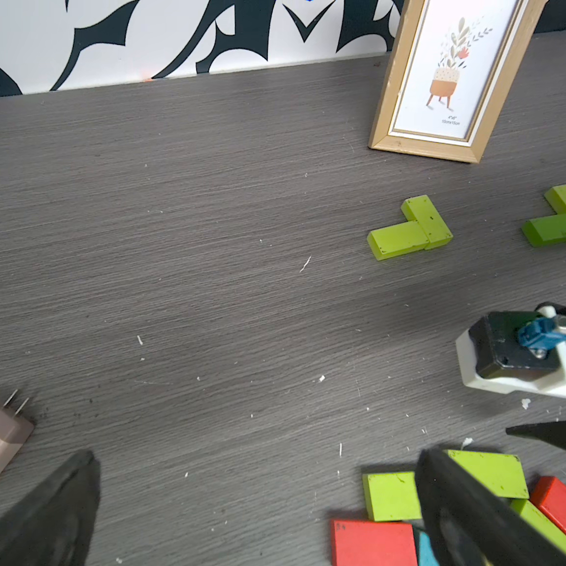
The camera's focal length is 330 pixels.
<question>fingertips—the red block at pixel (373, 547) distance (centimeters)?</question>
<answer>About 21.3 cm.</answer>
<question>How big is the sideways gap from the hand to the lime green block at pixel (494, 469), and which way (centimeters)?</question>
<answer>That's 19.4 cm right.</answer>
<question>What is the projected distance from the fingertips to the lime green block at pixel (494, 469) along the approach direction (centimeters)?</question>
<answer>Around 11.1 cm to go.</answer>
